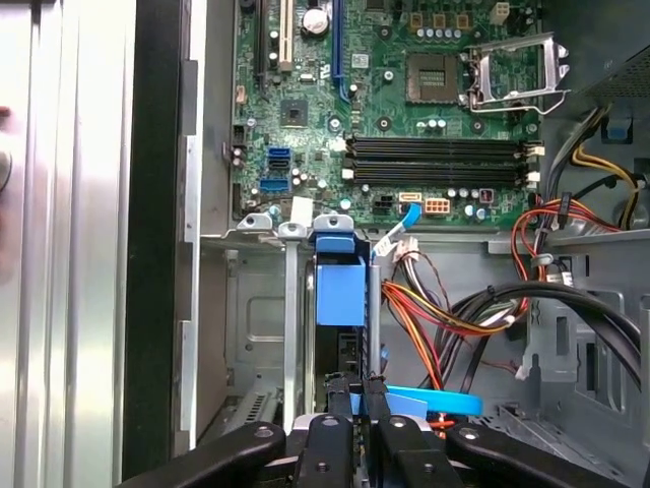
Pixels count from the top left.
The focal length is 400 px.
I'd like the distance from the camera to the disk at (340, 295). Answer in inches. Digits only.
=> 6.9
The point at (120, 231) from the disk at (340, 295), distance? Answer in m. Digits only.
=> 0.240
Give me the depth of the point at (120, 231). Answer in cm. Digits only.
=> 33.3
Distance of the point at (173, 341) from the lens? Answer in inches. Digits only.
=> 6.2
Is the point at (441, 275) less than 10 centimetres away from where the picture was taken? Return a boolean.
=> False
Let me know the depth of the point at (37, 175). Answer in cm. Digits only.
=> 33.3
